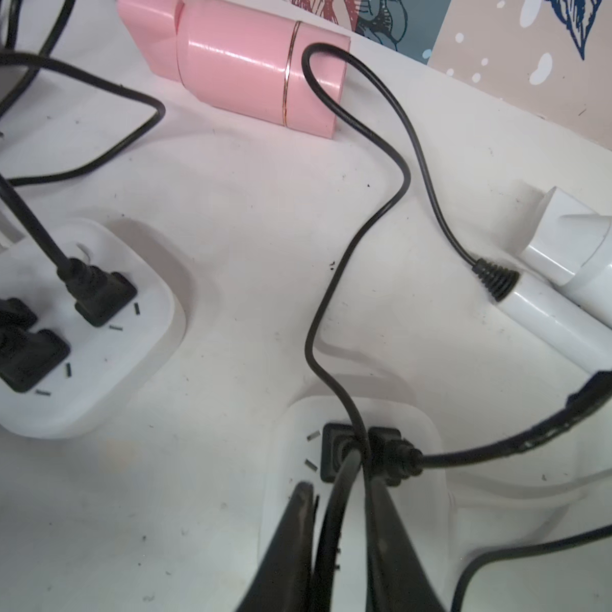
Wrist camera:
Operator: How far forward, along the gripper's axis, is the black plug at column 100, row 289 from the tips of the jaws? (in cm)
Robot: about 9.0 centimeters
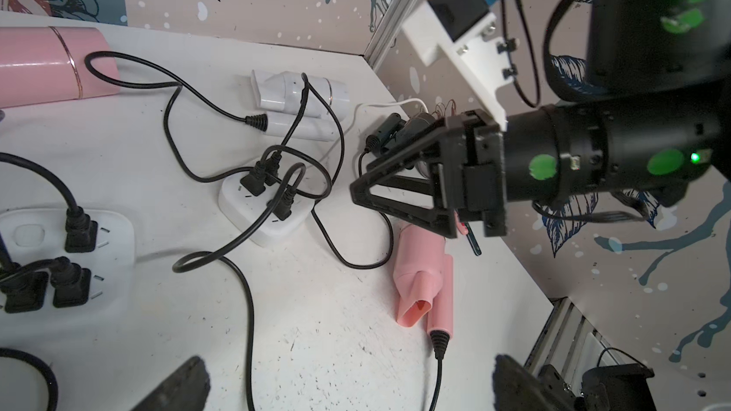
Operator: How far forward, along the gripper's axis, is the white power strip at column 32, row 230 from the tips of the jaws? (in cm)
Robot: about 13.5 centimeters
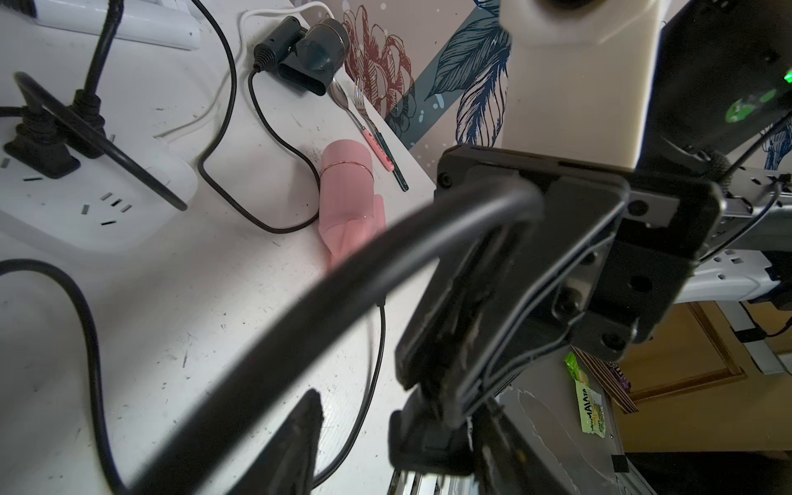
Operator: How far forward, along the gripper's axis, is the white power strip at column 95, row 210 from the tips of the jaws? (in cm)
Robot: about 10.8 centimeters
